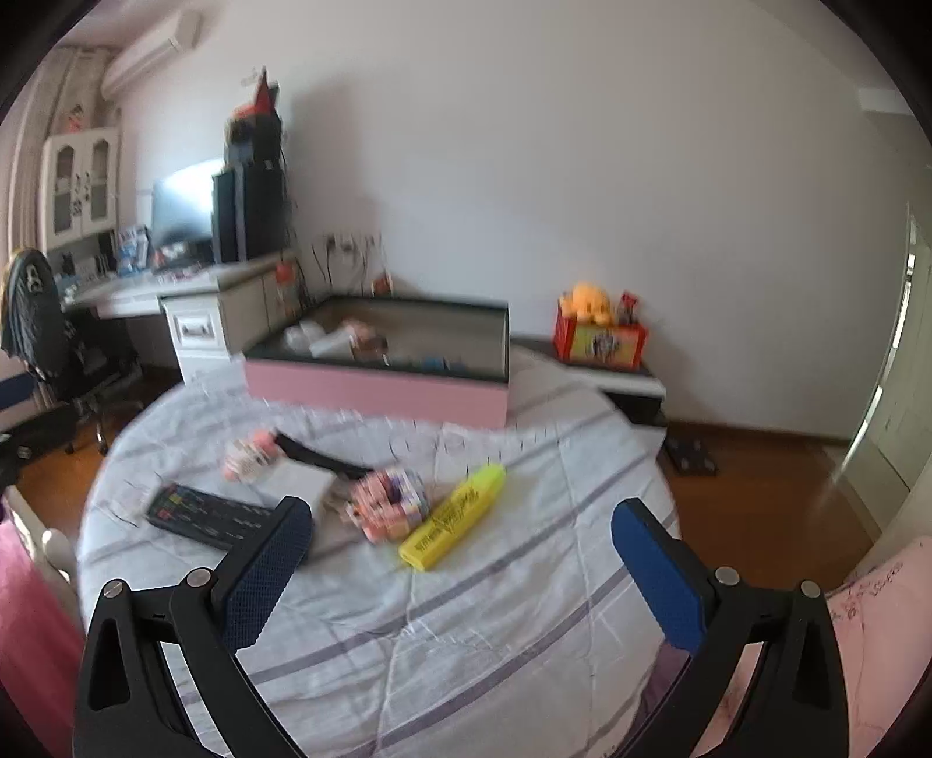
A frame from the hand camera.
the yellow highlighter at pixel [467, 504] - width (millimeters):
26
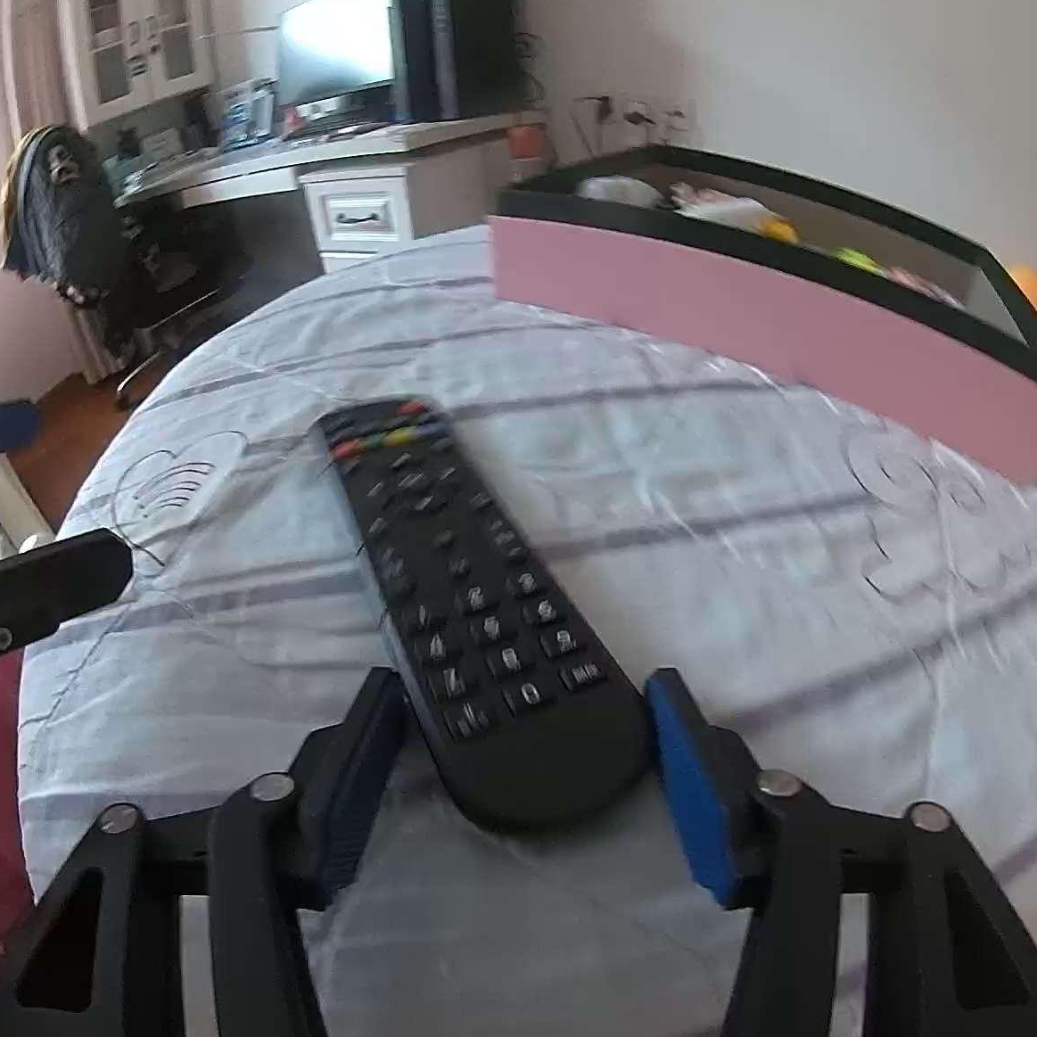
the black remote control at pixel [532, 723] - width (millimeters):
40
